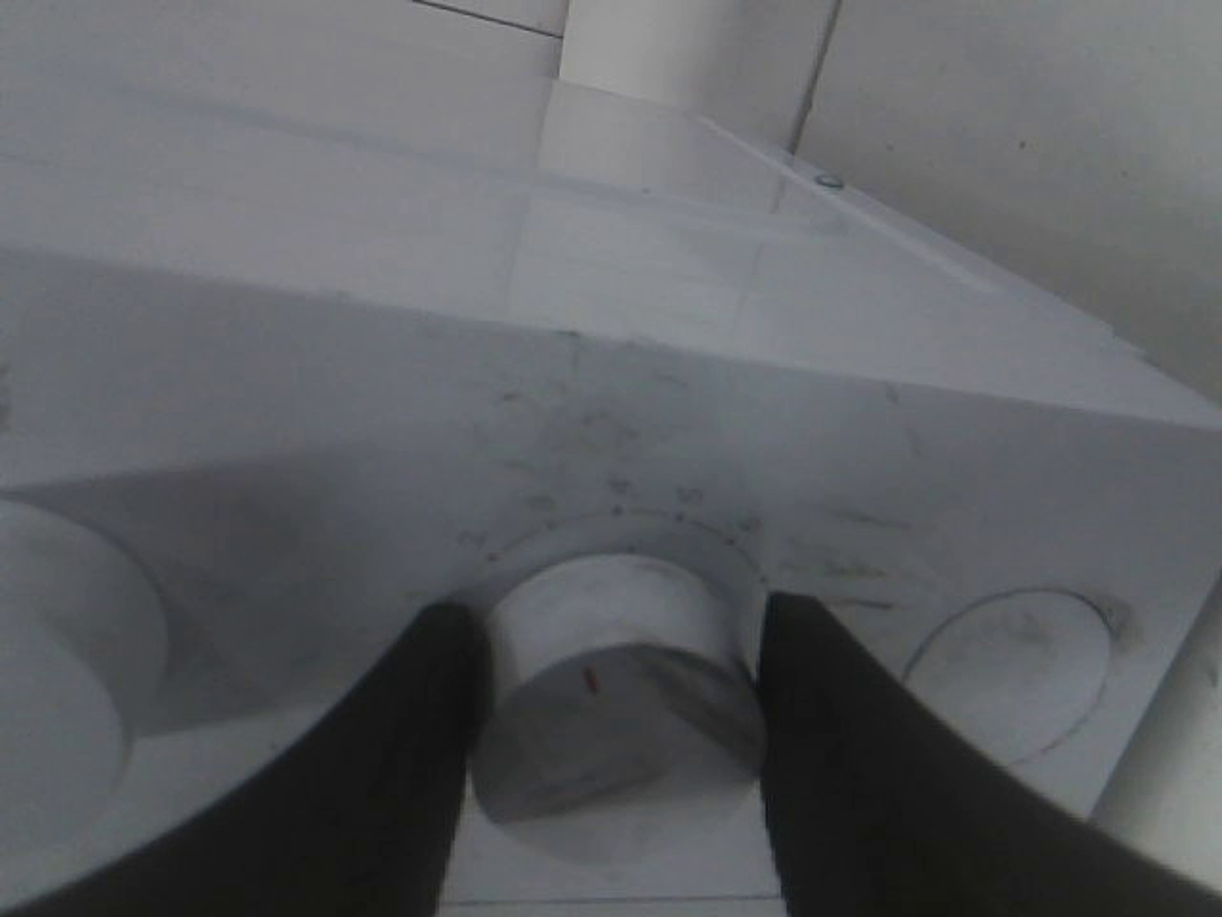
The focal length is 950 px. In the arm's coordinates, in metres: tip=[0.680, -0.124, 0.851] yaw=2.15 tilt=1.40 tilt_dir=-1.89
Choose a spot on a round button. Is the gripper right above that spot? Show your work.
Round button: pixel (1012, 660)
Where the gripper would land: (611, 667)
Error right in the image: about -0.008 m (measured parallel to the ground, though from here the point appears right of the landing spot)
Error up in the image: about 0.009 m
Image right, in the arm's axes = (cos(yaw), sin(yaw)) = (cos(2.15), sin(2.15)) = (-0.547, 0.837)
Image up, in the arm's axes = (-sin(yaw), cos(yaw)) = (-0.837, -0.547)
Move = error right * image right + error up * image up = -0.008 * (-0.547, 0.837) + 0.009 * (-0.837, -0.547) = (-0.003, -0.012) m
Target = tip + move = (0.680, -0.124) + (-0.003, -0.012) = (0.677, -0.136) m
Length of the move = sqrt((-0.003)^2 + (-0.012)^2) = 0.012 m
Lined up (within 0.02 m)? 0.012 < 0.02, so yes
